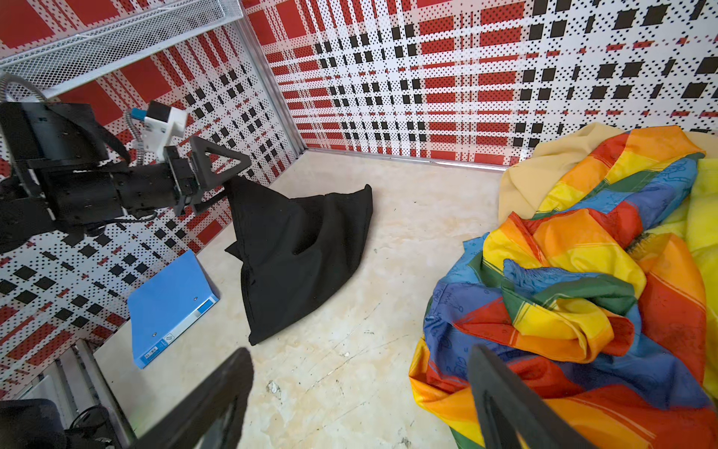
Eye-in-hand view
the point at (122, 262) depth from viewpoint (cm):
59.3
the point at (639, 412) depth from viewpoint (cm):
17.5
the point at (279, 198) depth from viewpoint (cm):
45.3
